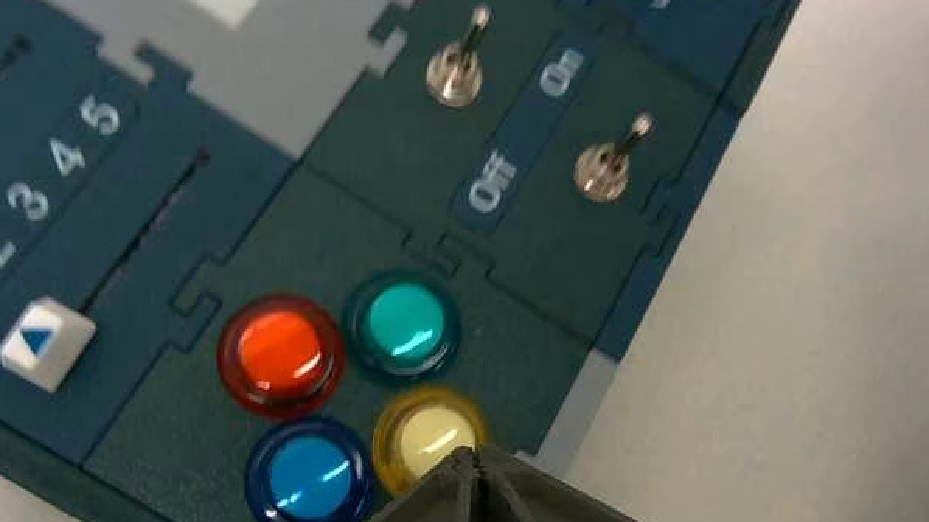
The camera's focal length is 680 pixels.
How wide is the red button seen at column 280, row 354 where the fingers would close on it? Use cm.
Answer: Roughly 3.2 cm.
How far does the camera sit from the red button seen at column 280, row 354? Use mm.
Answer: Roughly 170 mm.
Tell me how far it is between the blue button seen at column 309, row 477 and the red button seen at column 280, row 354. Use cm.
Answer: Roughly 3.2 cm.
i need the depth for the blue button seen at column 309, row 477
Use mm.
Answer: Roughly 167 mm.
